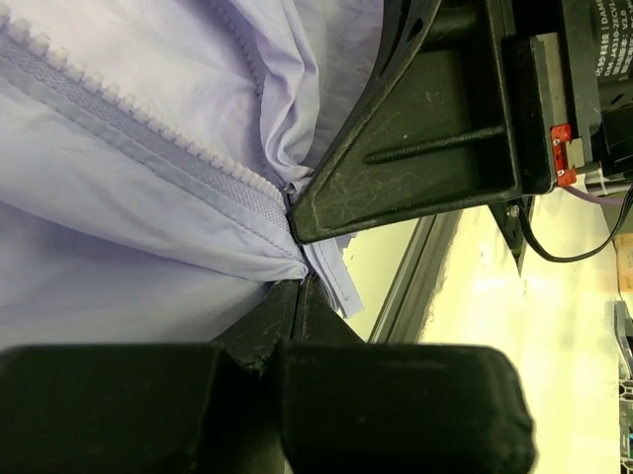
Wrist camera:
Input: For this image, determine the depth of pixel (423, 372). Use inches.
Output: 1.3 in
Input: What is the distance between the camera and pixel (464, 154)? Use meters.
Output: 0.139 m
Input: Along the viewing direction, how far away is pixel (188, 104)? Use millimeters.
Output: 132 mm
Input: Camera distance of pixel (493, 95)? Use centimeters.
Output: 13.1 cm
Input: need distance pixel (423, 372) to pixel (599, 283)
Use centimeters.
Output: 74.0 cm
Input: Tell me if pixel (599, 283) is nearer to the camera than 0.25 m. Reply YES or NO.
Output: NO
